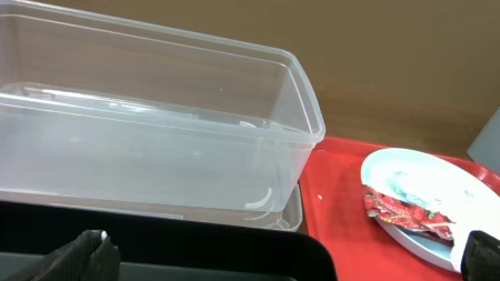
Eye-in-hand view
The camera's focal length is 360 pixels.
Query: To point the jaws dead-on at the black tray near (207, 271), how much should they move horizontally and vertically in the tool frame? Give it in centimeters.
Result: left: 6.2 cm / down: 14.7 cm
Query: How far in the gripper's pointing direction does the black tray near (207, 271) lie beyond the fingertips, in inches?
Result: ~4.8 in
